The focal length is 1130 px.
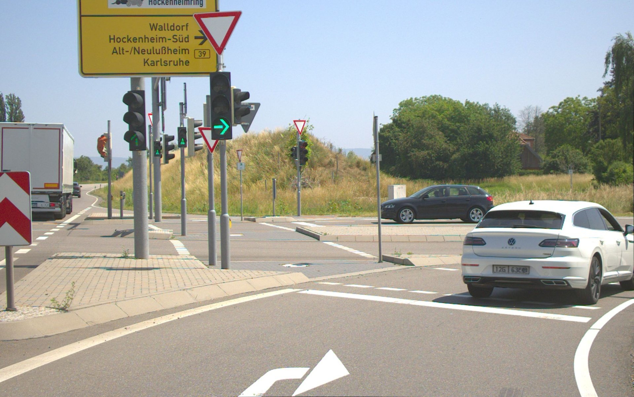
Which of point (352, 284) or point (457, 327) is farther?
point (352, 284)

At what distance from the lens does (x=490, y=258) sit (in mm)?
15027

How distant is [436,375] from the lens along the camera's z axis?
9.30m

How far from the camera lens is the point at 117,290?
14.7 m

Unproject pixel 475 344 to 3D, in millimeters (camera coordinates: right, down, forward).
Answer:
(1601, 1483, 11266)

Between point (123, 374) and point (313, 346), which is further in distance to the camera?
point (313, 346)

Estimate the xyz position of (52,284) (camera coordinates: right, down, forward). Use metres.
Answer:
(-3.54, 1.20, 15.24)

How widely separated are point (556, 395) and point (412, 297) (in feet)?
25.9

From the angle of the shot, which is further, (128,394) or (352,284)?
(352,284)

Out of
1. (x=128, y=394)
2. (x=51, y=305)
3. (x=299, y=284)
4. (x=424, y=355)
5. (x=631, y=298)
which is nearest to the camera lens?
(x=128, y=394)

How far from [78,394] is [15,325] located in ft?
10.5

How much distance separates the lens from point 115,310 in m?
12.9

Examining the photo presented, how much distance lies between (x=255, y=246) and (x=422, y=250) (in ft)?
13.5

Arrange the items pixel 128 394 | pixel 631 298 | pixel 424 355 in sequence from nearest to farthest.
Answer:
pixel 128 394 < pixel 424 355 < pixel 631 298

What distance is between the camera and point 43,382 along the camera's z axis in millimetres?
8735

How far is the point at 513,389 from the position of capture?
8634 mm

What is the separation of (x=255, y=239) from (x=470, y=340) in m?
20.0

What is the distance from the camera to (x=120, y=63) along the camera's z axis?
21306 mm

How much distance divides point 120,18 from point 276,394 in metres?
14.2

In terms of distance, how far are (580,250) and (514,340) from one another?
3.54 metres

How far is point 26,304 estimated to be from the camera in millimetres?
12473

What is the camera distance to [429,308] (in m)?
14.8

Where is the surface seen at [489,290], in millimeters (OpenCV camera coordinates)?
(2376, 1295, 15400)
